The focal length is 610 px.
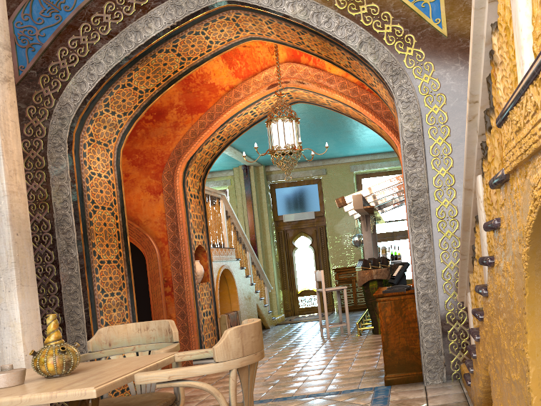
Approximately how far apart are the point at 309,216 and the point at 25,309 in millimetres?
13177

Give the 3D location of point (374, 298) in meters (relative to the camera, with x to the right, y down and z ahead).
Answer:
(1.91, 1.77, 11.15)

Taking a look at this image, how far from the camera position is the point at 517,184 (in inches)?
89.3

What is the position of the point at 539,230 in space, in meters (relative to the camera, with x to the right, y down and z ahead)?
(0.90, 0.08, 1.93)

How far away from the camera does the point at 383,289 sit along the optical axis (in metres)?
7.39

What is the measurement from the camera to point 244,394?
3.32 meters

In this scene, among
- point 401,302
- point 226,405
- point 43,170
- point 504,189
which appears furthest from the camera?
point 43,170

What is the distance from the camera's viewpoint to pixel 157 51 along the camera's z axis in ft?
24.7

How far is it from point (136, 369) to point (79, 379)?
27 cm

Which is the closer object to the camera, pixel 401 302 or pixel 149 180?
pixel 401 302

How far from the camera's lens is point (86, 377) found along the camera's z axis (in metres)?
3.36

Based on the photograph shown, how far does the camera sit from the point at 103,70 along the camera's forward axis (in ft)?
24.0

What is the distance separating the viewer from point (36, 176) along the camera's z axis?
748 cm

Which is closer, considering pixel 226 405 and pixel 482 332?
pixel 226 405

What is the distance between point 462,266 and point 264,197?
13.0 meters

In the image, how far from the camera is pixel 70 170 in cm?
742

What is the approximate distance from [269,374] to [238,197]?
10.00m

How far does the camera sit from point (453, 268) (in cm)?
639

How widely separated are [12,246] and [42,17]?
3.45m

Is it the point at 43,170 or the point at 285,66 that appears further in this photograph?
the point at 285,66

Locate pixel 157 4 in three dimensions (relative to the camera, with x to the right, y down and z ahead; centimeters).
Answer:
(-120, -213, 736)

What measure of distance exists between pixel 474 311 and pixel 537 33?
2.41 meters

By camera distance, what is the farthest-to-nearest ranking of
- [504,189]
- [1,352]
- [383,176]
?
1. [383,176]
2. [1,352]
3. [504,189]
